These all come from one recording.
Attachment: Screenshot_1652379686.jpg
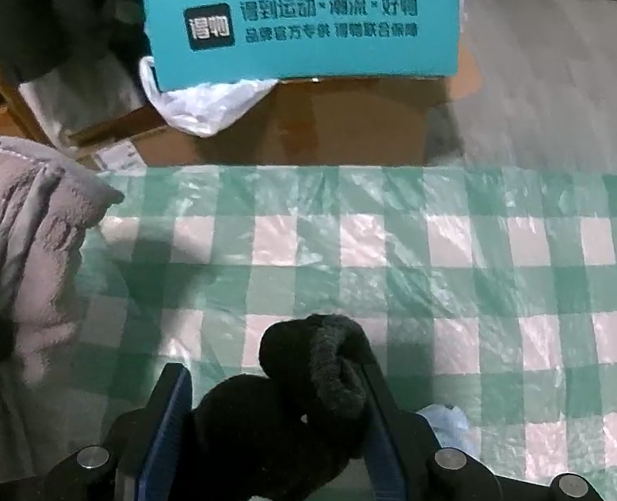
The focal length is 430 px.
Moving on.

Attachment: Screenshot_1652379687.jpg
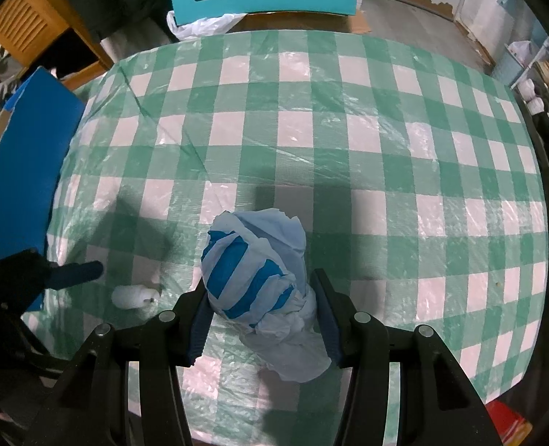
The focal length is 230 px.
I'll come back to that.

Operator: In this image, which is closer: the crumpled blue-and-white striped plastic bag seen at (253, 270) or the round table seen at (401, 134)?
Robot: the crumpled blue-and-white striped plastic bag
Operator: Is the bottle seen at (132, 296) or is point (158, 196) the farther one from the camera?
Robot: point (158, 196)
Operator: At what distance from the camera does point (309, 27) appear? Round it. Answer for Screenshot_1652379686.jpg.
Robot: ~16 inches
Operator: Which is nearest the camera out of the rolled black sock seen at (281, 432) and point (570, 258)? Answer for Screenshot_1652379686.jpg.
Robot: the rolled black sock seen at (281, 432)
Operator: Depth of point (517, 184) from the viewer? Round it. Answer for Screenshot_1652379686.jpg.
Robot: ~11 inches
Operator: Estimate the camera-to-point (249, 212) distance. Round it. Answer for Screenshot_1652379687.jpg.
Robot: ~4 inches
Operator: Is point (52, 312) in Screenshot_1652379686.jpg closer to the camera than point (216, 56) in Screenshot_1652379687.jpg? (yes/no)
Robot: yes
